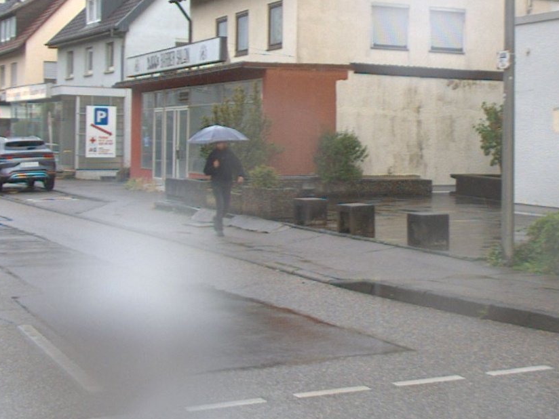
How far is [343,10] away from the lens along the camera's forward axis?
3055cm

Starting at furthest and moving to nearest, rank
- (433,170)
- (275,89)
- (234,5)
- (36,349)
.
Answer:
(234,5) → (433,170) → (275,89) → (36,349)

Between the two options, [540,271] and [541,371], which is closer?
[541,371]

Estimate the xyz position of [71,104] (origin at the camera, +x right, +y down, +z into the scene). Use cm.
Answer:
(-925, -454, 5009)

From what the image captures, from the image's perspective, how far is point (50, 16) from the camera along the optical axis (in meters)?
61.1

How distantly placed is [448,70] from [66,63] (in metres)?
29.5

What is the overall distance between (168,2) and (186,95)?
1470cm

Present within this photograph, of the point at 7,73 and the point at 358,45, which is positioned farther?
the point at 7,73

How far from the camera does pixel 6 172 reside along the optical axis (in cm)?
3556

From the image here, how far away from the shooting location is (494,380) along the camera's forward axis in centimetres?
719

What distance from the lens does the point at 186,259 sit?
15265 millimetres

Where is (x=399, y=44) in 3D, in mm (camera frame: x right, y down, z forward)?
(3436, -4534, 31230)

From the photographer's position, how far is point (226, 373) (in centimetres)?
772

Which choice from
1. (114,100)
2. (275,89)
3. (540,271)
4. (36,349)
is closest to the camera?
(36,349)

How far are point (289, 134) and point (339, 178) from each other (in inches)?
63.1

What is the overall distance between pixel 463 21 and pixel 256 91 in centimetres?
1055

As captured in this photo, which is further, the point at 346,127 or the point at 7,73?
the point at 7,73

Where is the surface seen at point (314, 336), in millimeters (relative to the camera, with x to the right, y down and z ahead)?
(286, 974, 8911)

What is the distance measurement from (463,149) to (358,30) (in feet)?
15.4

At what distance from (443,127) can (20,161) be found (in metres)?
14.3

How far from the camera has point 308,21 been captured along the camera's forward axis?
99.2ft

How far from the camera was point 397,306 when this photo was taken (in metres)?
10.5

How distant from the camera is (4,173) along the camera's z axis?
35.7 m
